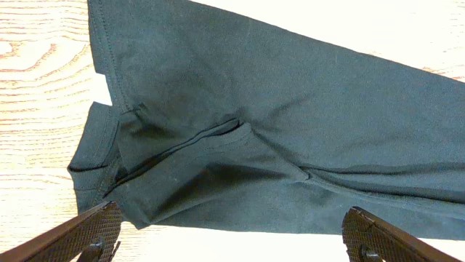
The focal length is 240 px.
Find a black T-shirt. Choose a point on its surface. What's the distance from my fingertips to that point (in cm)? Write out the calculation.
Where the fingertips would meet: pixel (231, 215), depth ≈ 9.5 cm
Black T-shirt: pixel (269, 128), depth ≈ 24.5 cm
Ahead = object depth - fingertip depth = 24.5 - 9.5 = 15.0 cm
Right of the fingertips ≈ 3.8 cm
Down from the fingertips ≈ -3.7 cm
Total distance = √(ahead² + right² + down²) = √(15.0² + 3.8² + (-3.7)²) = 15.9 cm
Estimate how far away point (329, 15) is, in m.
0.231
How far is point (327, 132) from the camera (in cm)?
24.9
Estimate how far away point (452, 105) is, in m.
0.251
